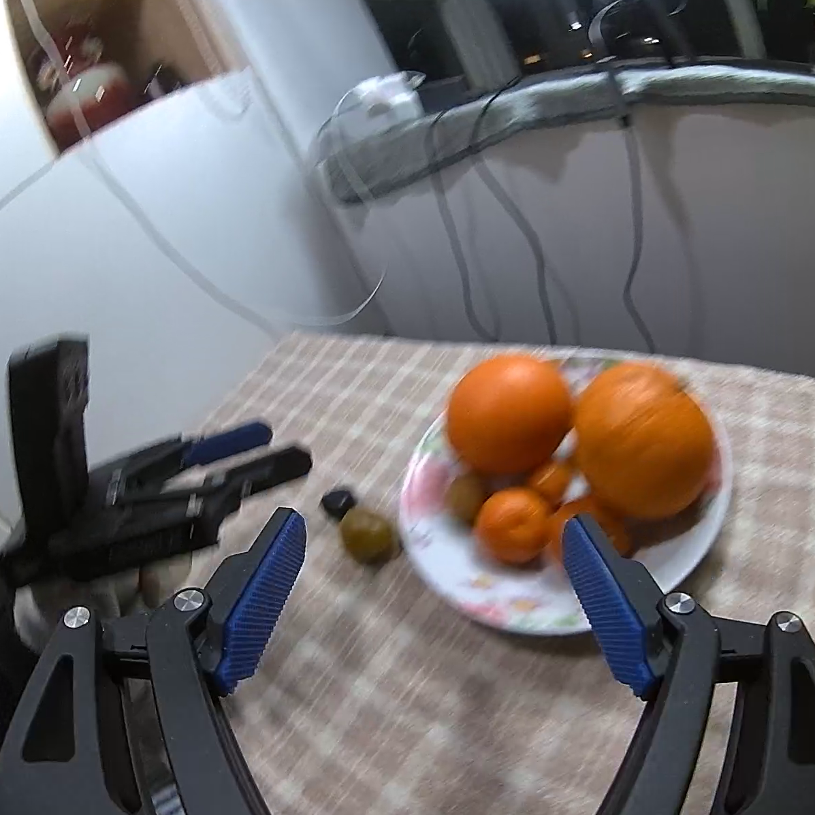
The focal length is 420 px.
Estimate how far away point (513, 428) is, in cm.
20.5
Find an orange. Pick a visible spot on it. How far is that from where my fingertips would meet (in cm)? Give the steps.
Where the fingertips would meet: pixel (434, 523), depth: about 12.9 cm
Orange: pixel (508, 412), depth: about 20.5 cm
Forward = object depth - fingertip depth = 20.5 - 12.9 = 7.6 cm
Right of the fingertips: about 3.8 cm
Down from the fingertips: about -3.4 cm
Distance = sqrt(forward^2 + right^2 + down^2) = sqrt(7.6^2 + 3.8^2 + (-3.4)^2) = 9.2 cm
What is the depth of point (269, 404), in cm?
44.1
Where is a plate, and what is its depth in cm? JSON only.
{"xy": [516, 600], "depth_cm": 17.2}
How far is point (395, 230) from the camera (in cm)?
55.2
